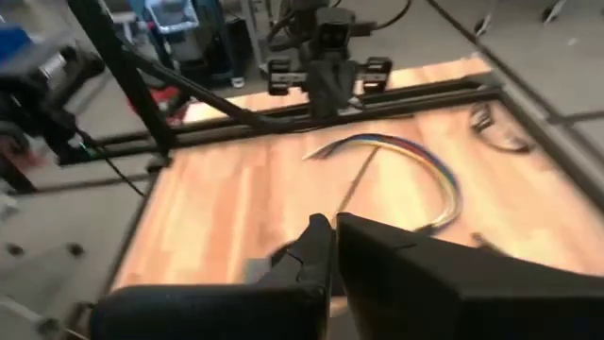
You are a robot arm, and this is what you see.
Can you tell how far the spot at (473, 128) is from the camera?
Around 58.5 centimeters.
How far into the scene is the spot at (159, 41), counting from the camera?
Around 233.3 centimeters.
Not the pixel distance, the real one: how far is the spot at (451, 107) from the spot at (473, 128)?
Around 8.0 centimeters.
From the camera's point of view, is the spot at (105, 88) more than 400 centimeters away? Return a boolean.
False
